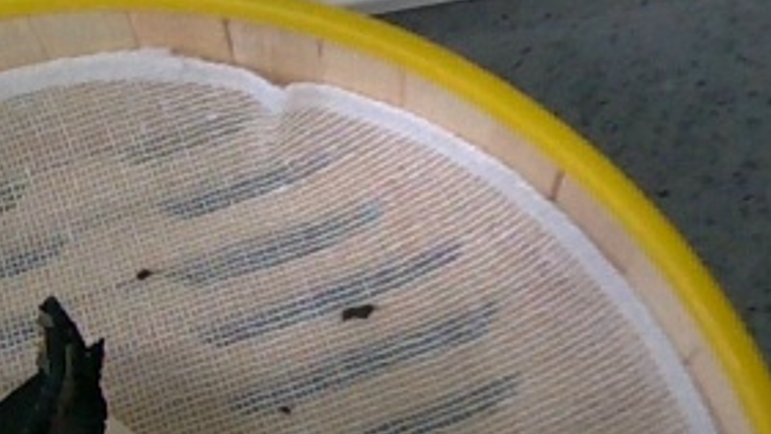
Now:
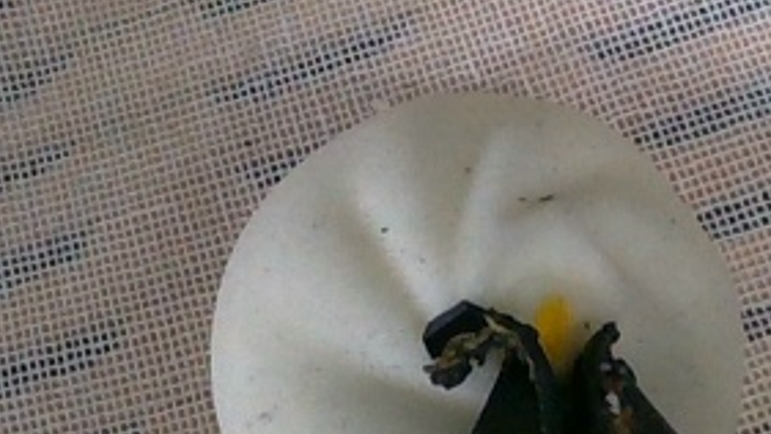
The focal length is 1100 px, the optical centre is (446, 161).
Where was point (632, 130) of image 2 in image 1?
[176, 410]
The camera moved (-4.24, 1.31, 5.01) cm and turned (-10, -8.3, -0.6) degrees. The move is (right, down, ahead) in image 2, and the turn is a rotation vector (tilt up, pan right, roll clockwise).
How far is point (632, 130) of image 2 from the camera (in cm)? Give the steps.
In image 1: (176, 410)
Lens distortion: small
With the camera's turn undone = (176, 410) rotated by (10, 8.3, 0.6) degrees = (343, 208)
Disparity in x = 343 − 632 = -289 px
Pixels from centre = 343 − 446 = -103 px
Depth = (focal length × move right − pixels from centre × move ahead) / disparity = (1100 × (-4.24) − (-103) × 5.01) / (-289) = (-4664 − (-516.03)) / (-289) = -4147.97 / (-289) = 14.4 cm
